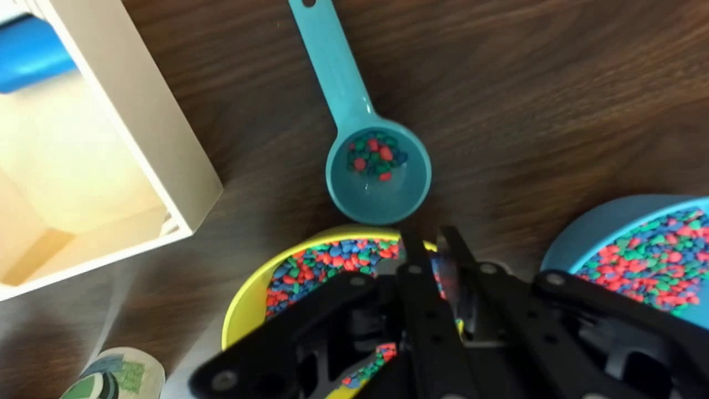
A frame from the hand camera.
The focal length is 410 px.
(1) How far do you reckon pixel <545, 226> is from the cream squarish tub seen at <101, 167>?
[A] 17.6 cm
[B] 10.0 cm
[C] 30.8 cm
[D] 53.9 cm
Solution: C
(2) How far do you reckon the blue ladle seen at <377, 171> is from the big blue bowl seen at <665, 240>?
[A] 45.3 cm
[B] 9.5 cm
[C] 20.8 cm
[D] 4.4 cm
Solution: C
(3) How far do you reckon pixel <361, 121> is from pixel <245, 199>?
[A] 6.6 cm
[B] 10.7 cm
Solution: B
